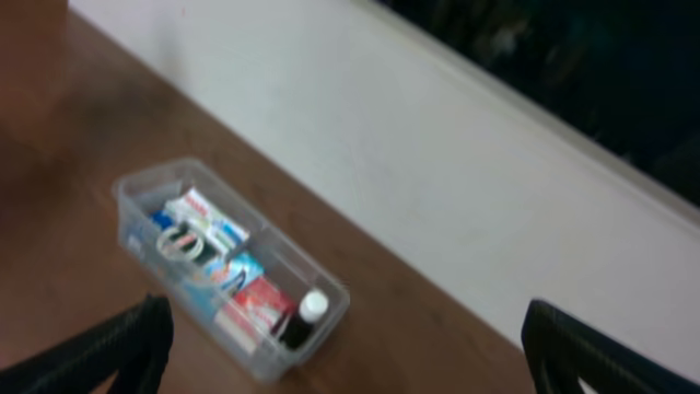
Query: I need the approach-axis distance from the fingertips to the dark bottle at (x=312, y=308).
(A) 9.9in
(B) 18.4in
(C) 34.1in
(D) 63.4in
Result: A
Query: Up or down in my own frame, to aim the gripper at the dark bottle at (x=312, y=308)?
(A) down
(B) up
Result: A
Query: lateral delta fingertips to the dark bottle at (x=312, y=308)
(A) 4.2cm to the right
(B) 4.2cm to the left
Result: B
